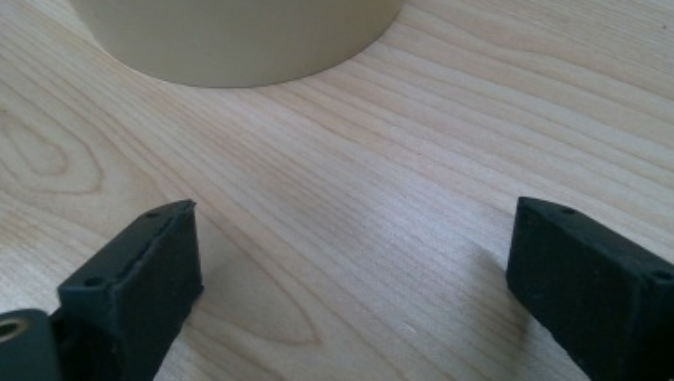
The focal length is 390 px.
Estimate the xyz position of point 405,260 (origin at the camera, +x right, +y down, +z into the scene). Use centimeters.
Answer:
(1.8, 1.9, 10.4)

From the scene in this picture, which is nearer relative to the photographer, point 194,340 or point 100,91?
point 194,340

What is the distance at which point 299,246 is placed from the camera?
10.5cm

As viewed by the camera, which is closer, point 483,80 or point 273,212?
point 273,212

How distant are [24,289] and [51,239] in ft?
0.046

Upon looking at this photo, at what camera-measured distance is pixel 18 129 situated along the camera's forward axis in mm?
120

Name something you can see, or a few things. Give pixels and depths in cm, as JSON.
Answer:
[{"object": "cream container", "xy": [237, 20], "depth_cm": 10.9}]

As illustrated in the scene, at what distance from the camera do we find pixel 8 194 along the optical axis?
109 millimetres

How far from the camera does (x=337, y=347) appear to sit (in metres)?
0.093

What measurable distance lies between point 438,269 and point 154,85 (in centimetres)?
10.8

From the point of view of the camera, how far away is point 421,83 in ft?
0.442

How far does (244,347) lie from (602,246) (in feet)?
0.249

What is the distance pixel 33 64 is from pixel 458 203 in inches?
5.98

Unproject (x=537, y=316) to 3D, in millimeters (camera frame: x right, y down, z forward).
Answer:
(41, 26, 82)

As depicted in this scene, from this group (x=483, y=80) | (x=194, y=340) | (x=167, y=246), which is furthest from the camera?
(x=483, y=80)

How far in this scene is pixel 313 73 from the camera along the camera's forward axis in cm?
13.5

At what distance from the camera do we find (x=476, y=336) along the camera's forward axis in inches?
3.76

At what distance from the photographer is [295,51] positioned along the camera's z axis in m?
0.124
